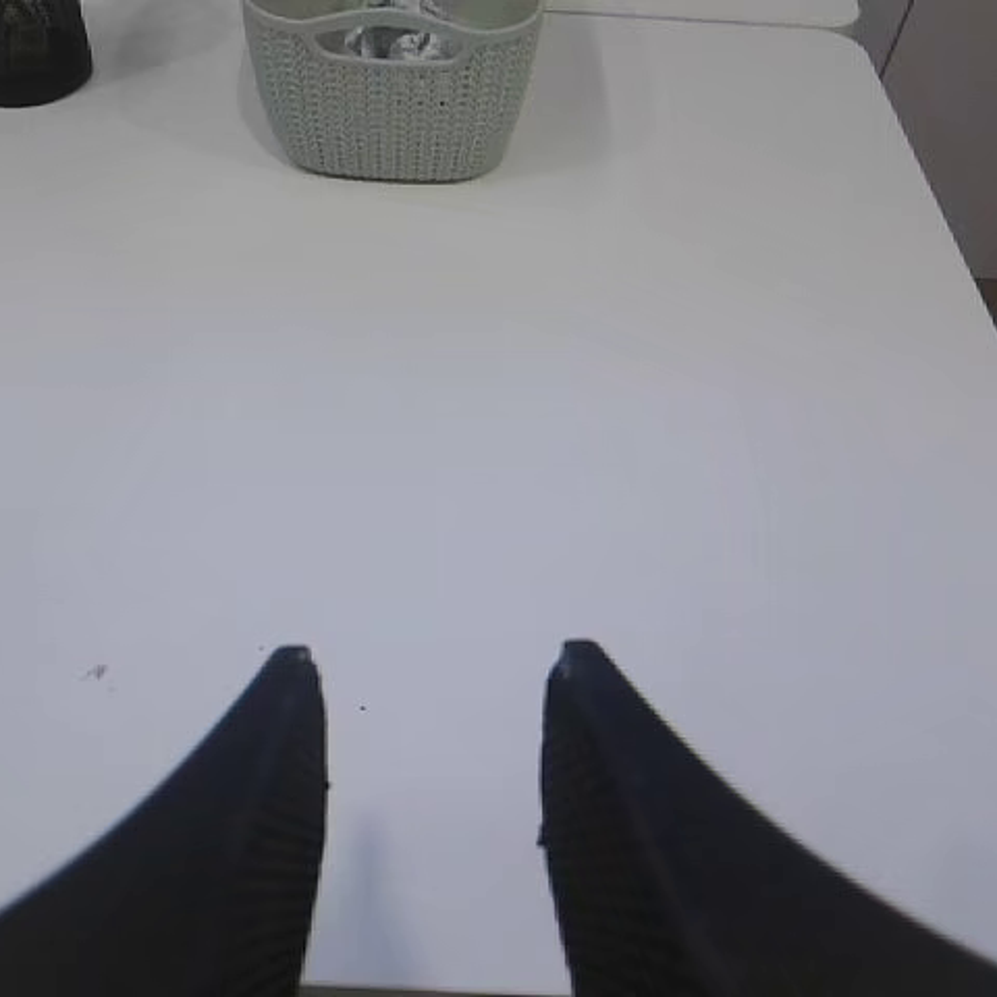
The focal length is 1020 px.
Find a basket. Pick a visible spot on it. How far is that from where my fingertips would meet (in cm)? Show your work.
Where the fingertips would meet: at (430, 671), depth ≈ 12.1 cm
Basket: at (368, 119), depth ≈ 51.3 cm
Ahead = object depth − fingertip depth = 51.3 − 12.1 = 39.2 cm
Right of the fingertips ≈ -3.5 cm
Down from the fingertips ≈ -19.5 cm
Distance = √(ahead² + right² + down²) = √(39.2² + (-3.5)² + (-19.5)²) = 43.9 cm
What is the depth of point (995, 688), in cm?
37.0
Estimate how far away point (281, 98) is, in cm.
51.7
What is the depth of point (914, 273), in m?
0.518
